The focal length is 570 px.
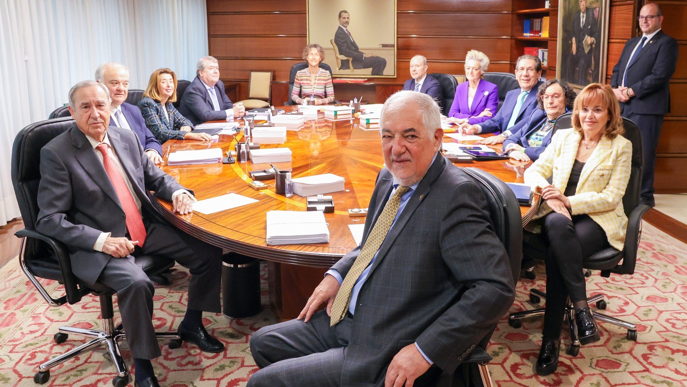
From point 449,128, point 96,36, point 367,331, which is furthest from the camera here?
point 96,36

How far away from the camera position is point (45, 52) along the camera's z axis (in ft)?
16.6

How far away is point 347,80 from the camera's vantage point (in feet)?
28.8

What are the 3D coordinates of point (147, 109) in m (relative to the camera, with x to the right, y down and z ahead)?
(-1.50, -0.64, 4.34)

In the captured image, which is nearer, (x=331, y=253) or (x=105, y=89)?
(x=331, y=253)

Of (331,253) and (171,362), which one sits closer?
(331,253)

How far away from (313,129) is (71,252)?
269cm

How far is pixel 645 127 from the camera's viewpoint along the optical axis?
5.12 meters

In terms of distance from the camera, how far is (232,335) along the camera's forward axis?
2.96m

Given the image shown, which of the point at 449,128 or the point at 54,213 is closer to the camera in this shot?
the point at 54,213

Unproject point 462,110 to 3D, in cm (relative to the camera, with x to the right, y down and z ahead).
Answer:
(112, -78, 535)

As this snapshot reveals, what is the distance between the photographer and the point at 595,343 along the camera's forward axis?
2.87 m

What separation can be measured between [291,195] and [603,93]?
1586 millimetres

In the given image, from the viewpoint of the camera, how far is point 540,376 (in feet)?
8.43

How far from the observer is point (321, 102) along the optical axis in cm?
639

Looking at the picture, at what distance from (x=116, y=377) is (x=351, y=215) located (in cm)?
126

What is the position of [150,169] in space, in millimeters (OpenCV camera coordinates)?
(-980, -124, 2885)

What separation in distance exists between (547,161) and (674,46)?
2826 mm

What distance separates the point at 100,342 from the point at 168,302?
2.26 ft

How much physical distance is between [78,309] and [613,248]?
9.55 feet

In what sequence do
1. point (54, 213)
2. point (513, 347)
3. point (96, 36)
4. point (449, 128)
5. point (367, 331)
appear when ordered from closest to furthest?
point (367, 331), point (54, 213), point (513, 347), point (449, 128), point (96, 36)

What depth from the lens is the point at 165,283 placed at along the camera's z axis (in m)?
3.64

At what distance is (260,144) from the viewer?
406 centimetres
